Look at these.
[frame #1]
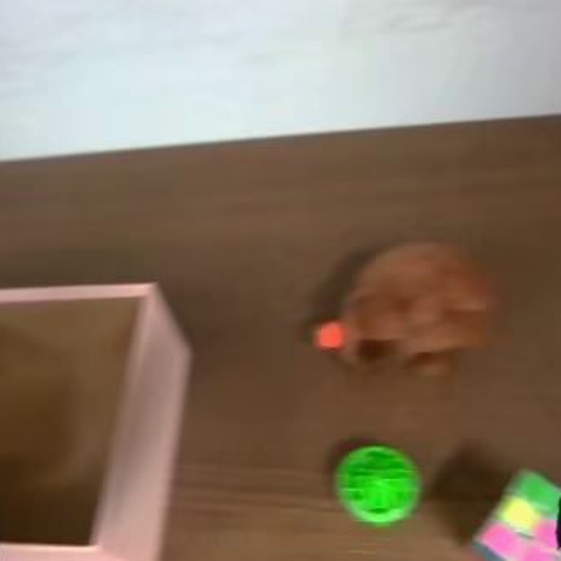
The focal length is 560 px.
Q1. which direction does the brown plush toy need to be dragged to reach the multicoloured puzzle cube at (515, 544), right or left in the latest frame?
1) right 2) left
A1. 1

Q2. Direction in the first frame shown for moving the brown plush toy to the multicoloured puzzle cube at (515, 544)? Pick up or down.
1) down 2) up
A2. 1

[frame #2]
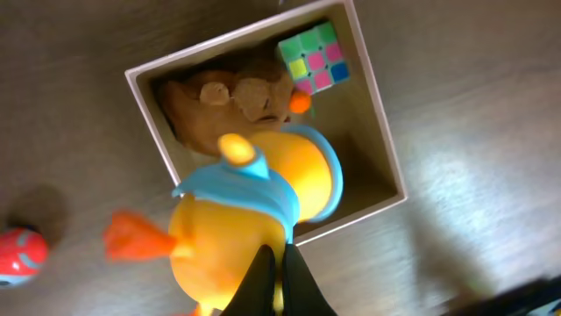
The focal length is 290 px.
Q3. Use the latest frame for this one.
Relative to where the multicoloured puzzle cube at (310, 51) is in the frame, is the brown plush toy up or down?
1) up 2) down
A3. 2

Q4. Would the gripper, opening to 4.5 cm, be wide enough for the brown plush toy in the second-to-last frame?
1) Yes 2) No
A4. 2

